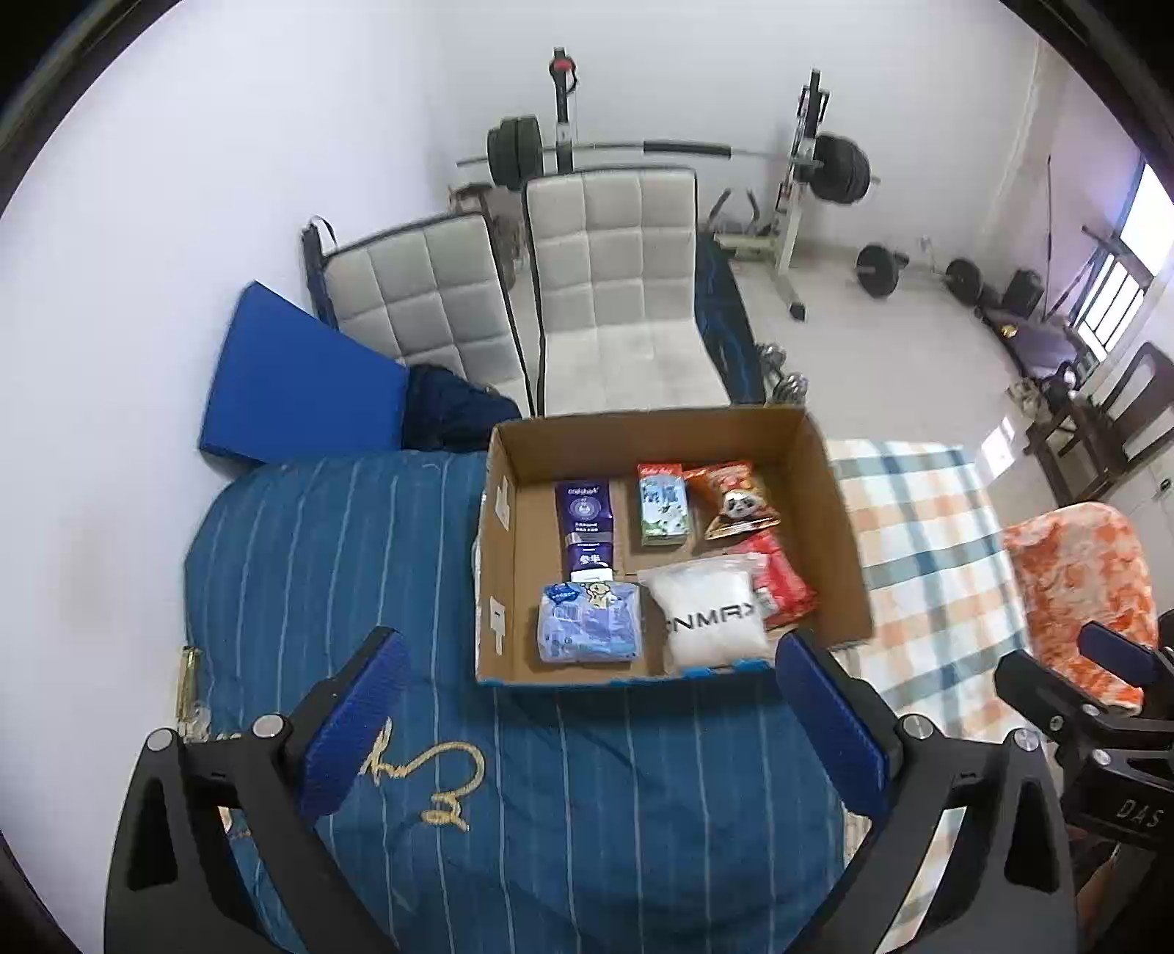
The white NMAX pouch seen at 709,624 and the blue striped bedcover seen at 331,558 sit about 42.3 cm from each other.
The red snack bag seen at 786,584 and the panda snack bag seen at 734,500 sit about 10.0 cm from each other.
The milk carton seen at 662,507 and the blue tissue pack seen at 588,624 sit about 14.9 cm from each other.
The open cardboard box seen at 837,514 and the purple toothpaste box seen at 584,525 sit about 25.8 cm from each other.
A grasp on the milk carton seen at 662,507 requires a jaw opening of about 5.2 cm.
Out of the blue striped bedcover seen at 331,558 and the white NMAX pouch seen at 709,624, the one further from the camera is the blue striped bedcover.
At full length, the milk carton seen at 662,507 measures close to 9.1 cm.
